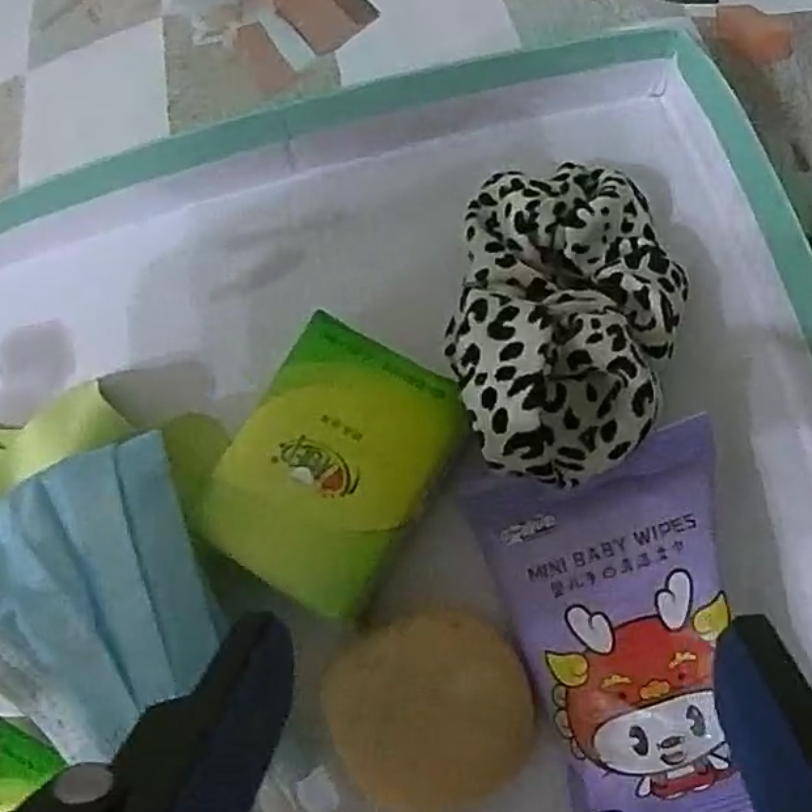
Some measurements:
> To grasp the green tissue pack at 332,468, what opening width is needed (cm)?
4.7cm
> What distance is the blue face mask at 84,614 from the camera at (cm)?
16.3cm
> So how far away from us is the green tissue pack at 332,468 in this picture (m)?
0.185m
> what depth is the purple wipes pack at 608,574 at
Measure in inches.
7.2in
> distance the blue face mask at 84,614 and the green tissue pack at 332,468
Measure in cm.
6.9cm
